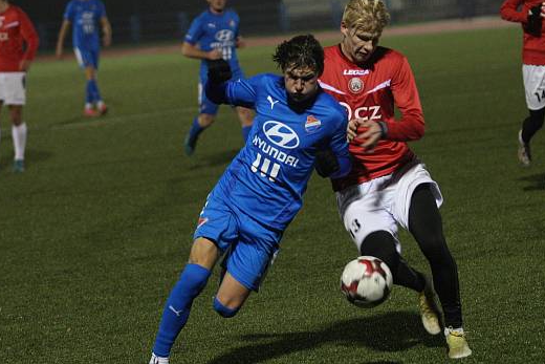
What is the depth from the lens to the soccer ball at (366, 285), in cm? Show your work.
Edge pixels: (339, 281), (392, 281)
Actual span across the view ≈ 25.2 cm
Span in pixels = 392 − 339 = 53 px
Focal length ≈ 2250 px
Depth = focal length × actual span / span in pixels = 2250 × 25.2 / 53 = 1069.8 cm
